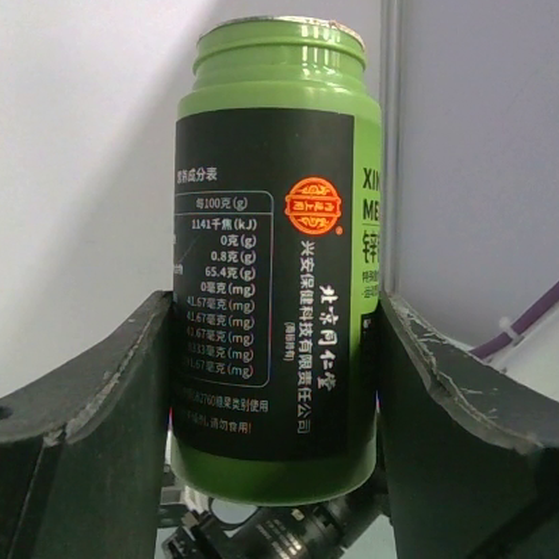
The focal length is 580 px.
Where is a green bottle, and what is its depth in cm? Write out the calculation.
Pixel: (279, 113)
Edge pixels: (270, 504), (282, 18)
Apparent span = √((282 − 270)² + (504 − 18)²) = 486 px
Physical span ≈ 10.1 cm
Distance from the camera = focal length × physical span ÷ apparent span = 580 × 10.1 ÷ 486 = 12.1 cm
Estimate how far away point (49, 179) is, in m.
0.656
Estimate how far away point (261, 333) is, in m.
0.119
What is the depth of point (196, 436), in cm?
12.4
